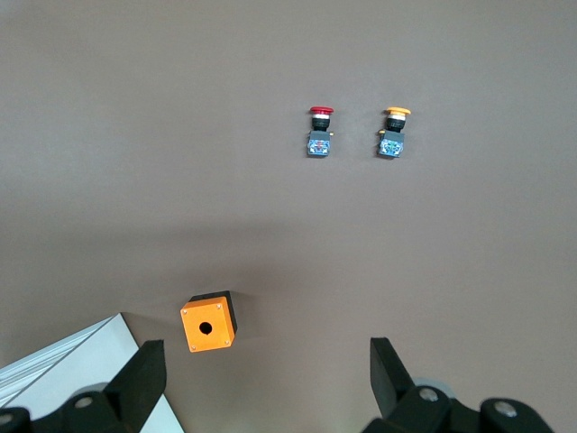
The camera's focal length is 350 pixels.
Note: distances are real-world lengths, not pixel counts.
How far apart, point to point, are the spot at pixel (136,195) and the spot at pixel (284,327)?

In the real scene, the spot at pixel (136,195) and the spot at pixel (284,327) are separated by 35.6cm, point to point.

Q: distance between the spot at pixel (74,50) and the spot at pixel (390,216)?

Going straight from the spot at pixel (74,50) to the spot at pixel (390,216) covers 60.8cm.

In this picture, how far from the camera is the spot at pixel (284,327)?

Measured from the camera, the spot at pixel (284,327) is 64.1cm away.

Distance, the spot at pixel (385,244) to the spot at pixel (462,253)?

Taking depth into account, the spot at pixel (385,244) and the spot at pixel (462,253) are 13.5cm apart.

